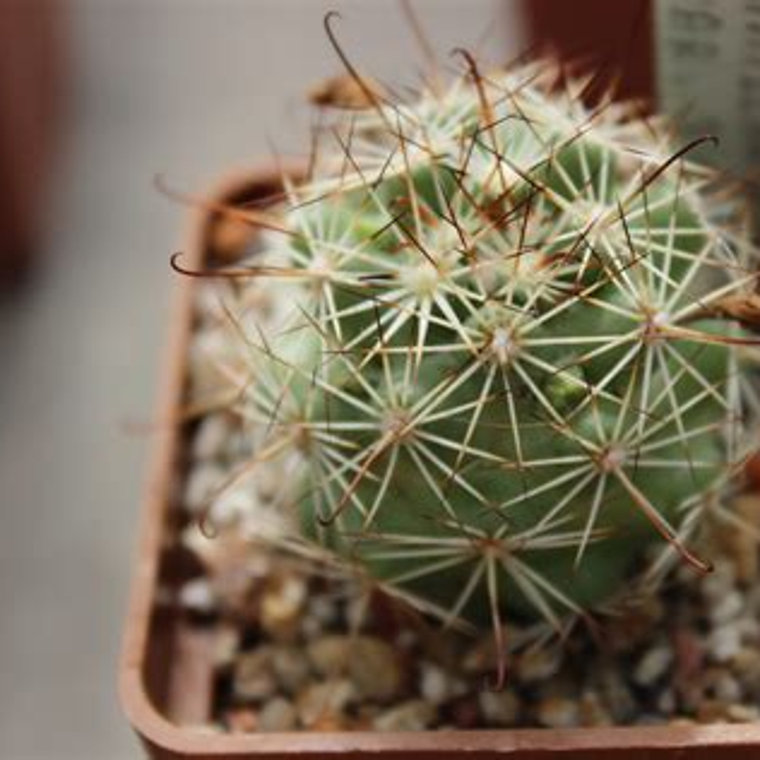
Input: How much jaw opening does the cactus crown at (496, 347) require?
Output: around 3.7 centimetres
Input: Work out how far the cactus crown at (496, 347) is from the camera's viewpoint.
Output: around 16.6 centimetres
